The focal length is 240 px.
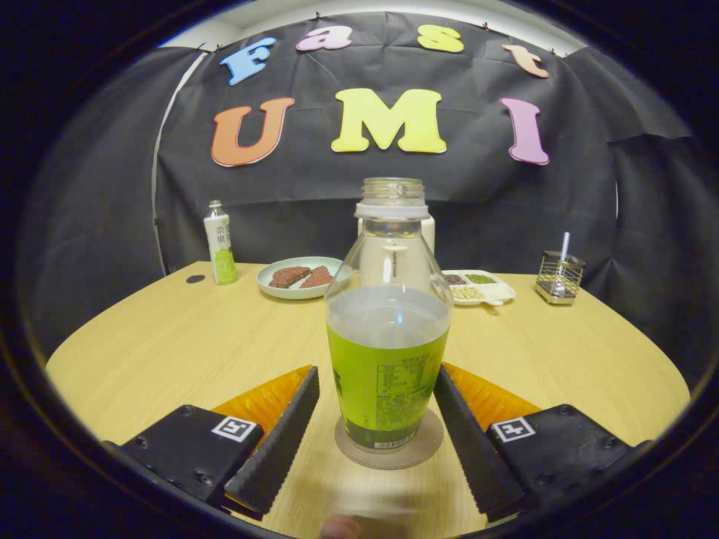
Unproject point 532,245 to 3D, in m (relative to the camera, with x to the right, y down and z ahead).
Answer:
(0.536, -0.092, 0.611)

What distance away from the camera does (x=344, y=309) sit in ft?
0.35

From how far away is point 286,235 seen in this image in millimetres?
678

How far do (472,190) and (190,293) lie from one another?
77.5 cm

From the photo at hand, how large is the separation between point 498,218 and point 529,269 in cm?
22.3

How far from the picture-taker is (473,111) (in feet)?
1.67

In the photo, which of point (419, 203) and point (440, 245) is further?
point (440, 245)

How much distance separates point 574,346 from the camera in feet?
0.72

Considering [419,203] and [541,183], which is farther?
[541,183]

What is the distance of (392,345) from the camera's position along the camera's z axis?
9.6 cm

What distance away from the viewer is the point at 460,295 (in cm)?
38.3

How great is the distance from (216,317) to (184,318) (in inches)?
2.87

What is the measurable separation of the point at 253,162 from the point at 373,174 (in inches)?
14.88

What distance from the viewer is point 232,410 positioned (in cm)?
8.2

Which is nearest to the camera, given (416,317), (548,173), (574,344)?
(416,317)

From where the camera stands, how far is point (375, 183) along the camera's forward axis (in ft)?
0.35

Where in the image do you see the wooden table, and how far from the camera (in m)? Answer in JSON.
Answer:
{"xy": [193, 336], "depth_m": 0.286}

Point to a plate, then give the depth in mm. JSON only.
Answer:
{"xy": [299, 293], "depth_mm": 401}

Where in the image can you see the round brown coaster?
[390,460]

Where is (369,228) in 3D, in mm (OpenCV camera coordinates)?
(4, -21, 108)
